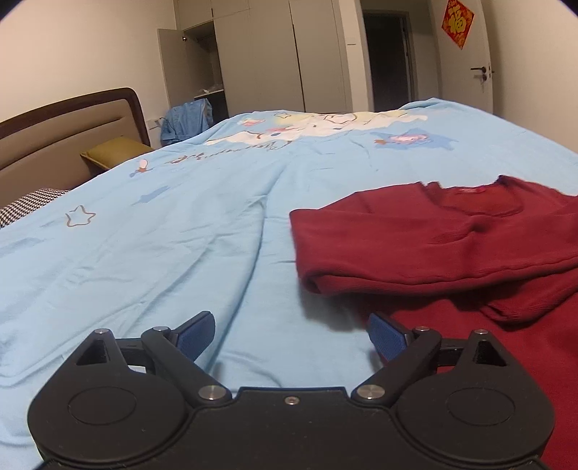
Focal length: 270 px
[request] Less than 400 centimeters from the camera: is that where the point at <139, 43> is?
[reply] yep
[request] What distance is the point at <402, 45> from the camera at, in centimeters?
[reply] 301.0 centimeters
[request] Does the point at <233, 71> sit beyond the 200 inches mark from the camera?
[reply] nope
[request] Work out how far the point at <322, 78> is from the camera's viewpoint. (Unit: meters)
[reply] 2.275 meters
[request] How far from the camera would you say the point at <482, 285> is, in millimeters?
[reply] 166 millimeters
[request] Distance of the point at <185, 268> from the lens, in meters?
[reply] 0.248 meters
